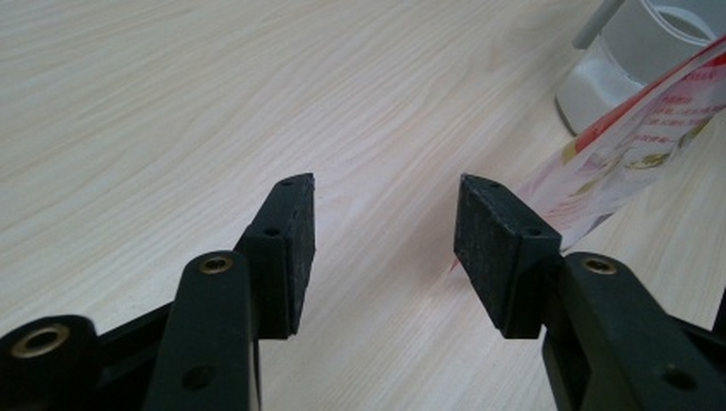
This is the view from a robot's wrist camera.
point (x=509, y=206) camera distance: 3.6 inches
3D distance between point (x=184, y=105) and point (x=65, y=216): 4.4 inches
farther from viewpoint point (x=533, y=144) vs point (x=305, y=245): Point (x=533, y=144)
farther of point (x=184, y=105) and point (x=65, y=216): Point (x=184, y=105)
measured depth of point (x=21, y=67): 11.1 inches
est. distance point (x=45, y=160) to point (x=509, y=206): 11.5 inches
